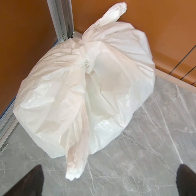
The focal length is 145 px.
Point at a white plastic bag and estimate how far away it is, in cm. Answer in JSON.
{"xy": [88, 98], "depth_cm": 25.0}
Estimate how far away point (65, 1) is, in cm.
36.1
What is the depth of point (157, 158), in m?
0.32
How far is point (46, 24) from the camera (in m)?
0.36
